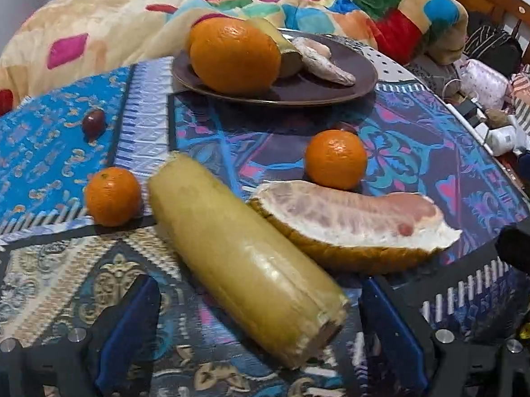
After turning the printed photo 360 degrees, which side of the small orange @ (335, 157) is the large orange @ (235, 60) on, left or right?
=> left
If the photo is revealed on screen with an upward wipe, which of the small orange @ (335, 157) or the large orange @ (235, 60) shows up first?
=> the small orange
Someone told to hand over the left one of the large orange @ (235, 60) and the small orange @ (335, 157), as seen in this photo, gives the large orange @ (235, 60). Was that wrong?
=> no
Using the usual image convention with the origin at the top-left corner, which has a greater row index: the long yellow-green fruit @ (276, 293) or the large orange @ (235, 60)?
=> the long yellow-green fruit
